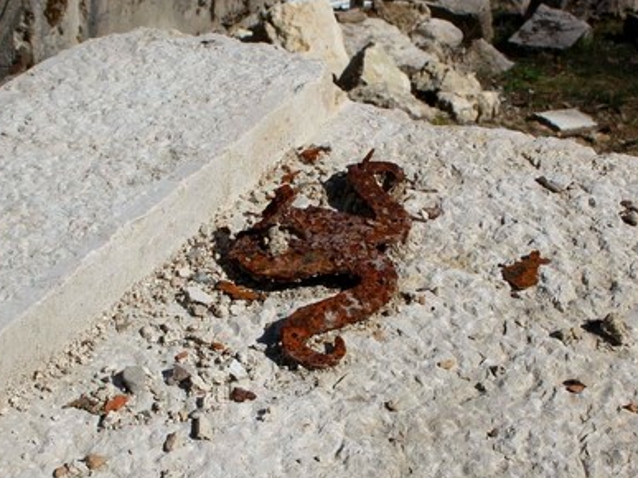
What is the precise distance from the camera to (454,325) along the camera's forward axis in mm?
2605

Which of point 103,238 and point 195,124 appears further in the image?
point 195,124

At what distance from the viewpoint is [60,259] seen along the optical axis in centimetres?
250

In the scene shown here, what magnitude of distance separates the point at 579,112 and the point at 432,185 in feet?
12.5

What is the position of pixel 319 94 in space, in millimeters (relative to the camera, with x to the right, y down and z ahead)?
(0, -442, 3445)

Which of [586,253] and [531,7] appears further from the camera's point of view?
[531,7]

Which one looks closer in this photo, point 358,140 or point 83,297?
point 83,297

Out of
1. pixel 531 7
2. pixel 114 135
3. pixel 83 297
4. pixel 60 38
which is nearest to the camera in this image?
pixel 83 297

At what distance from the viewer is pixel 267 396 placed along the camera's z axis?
92.7 inches

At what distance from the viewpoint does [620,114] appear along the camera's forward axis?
6.79 meters

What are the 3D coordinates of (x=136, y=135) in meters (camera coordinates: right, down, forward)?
(-0.50, -0.28, 3.04)

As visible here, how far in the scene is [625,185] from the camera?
3218 mm

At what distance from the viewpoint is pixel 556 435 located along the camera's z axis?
2.27 metres

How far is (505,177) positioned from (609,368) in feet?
2.90

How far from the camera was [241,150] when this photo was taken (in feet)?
9.96

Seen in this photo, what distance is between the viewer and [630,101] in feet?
23.1

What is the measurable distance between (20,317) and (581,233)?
148 cm

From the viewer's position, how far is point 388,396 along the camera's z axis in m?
2.38

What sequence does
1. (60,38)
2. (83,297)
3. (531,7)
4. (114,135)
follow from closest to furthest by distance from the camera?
(83,297), (114,135), (60,38), (531,7)

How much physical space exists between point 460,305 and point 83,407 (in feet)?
3.02

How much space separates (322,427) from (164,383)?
36cm

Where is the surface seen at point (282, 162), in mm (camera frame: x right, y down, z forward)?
(-105, -221, 3245)

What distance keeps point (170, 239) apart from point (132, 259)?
16 centimetres
